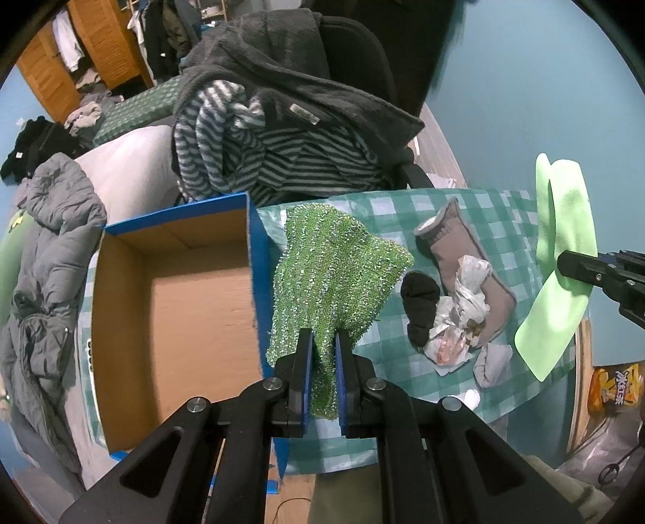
Next, the distance between the brown sock located at (460, 250) and the open blue cardboard box located at (169, 306).
Answer: 41.9 cm
What's the depth to the brown sock located at (460, 250)?
Answer: 28.8 cm
Can you tell how far the open blue cardboard box located at (169, 306) is from the camera?
Answer: 31.8 cm
Would you say the sparkly green cloth located at (334, 270) is behind the spot at pixel (281, 69), depth-wise, from the camera's view? Reply YES or NO.
Answer: NO
Length of the straight line joining the spot at pixel (342, 298) and the sparkly green cloth located at (334, 270)?
Answer: 1.5 cm
Tell me how far it is between the spot at pixel (162, 137) and the black sock located at (419, 306).
Answer: 120.6 cm
The black sock located at (419, 306) or the spot at pixel (162, 137), farther from camera?
Answer: the spot at pixel (162, 137)
Who's closer to the camera, the spot at pixel (134, 300) or the spot at pixel (342, 298)?
Answer: the spot at pixel (342, 298)
